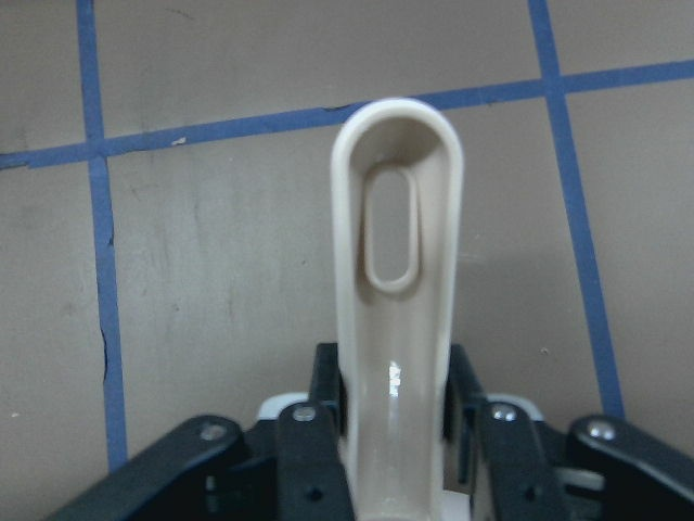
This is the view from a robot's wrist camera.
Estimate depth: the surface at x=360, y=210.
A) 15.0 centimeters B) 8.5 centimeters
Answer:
A
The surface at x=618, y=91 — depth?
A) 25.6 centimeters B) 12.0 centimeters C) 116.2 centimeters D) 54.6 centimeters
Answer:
A
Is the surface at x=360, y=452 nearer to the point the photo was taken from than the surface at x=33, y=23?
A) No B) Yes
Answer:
B
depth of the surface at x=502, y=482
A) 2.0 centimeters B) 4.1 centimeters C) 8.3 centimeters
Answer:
C
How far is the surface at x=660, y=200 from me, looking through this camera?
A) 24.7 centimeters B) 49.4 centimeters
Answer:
A
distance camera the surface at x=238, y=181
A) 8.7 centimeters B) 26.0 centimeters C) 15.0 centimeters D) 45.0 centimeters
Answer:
B
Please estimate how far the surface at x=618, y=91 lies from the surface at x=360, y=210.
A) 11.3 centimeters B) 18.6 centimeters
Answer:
B
